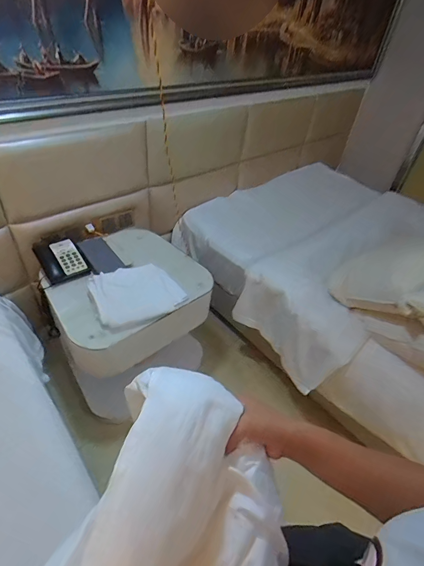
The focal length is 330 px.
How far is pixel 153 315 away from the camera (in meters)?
1.193

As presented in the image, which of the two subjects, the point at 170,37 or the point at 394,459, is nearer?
the point at 394,459

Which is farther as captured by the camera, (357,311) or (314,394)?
(314,394)

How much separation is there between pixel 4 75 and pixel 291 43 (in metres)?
1.570

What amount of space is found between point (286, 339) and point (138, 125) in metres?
1.169

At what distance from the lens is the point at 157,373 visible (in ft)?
1.481

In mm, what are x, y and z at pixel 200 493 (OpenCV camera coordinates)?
(-13, 242, 376)

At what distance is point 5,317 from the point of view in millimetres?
1243

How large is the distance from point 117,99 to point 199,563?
5.018 ft

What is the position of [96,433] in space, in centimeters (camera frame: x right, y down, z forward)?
(-48.8, 63.4, 137.4)

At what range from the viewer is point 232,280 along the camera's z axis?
5.761 ft

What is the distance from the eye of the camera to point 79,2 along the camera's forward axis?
3.501 feet

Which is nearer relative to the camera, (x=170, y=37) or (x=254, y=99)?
(x=170, y=37)

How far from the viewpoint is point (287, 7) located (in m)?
1.674

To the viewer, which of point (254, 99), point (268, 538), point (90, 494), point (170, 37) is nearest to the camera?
point (268, 538)

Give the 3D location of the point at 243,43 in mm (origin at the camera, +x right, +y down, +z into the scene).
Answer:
(151, -1140, 1556)

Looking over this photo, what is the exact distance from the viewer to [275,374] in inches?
66.43

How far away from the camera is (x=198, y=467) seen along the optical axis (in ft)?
1.225

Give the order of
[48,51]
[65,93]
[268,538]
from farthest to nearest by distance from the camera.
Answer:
[65,93] → [48,51] → [268,538]

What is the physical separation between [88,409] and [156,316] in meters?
0.605

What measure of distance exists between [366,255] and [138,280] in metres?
1.133

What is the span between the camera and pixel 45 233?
1.414 metres

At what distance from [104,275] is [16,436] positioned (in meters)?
0.574
